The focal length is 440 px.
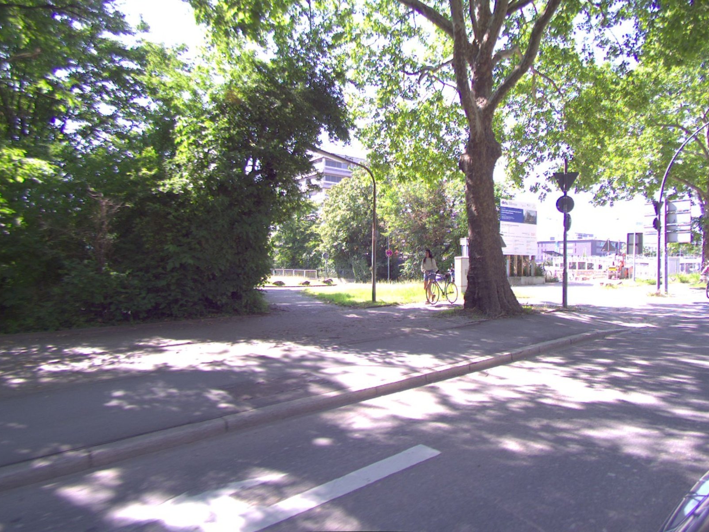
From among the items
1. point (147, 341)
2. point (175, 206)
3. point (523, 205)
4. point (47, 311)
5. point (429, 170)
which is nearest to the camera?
point (147, 341)

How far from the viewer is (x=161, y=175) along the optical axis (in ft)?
32.5

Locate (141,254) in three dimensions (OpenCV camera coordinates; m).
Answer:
(-4.74, -0.25, 9.83)

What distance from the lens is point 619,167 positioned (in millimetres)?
25311

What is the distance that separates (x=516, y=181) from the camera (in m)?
19.1

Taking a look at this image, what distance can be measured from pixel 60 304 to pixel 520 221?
108ft

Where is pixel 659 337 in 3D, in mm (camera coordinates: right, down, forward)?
(6413, 1451, 9208)

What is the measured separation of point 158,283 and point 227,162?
2.85 meters

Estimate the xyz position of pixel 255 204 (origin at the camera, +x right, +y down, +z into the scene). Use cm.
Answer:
(-245, -146, 1090)

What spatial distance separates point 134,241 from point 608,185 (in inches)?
1177

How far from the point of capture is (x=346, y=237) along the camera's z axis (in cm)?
4827

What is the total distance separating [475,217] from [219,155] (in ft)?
22.2

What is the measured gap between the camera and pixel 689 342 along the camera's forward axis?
28.0ft

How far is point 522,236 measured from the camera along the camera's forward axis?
35.7m

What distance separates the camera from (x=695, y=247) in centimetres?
2916

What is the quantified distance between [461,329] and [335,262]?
1585 inches

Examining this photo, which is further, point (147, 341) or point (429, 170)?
point (429, 170)

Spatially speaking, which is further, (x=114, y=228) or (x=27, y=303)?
(x=114, y=228)

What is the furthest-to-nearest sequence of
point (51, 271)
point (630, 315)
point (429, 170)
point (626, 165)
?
point (626, 165) → point (429, 170) → point (630, 315) → point (51, 271)

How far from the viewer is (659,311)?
1365cm

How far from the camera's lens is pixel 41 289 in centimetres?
1016

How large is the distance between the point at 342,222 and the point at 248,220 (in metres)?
33.1

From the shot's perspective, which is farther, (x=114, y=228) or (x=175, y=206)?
(x=114, y=228)
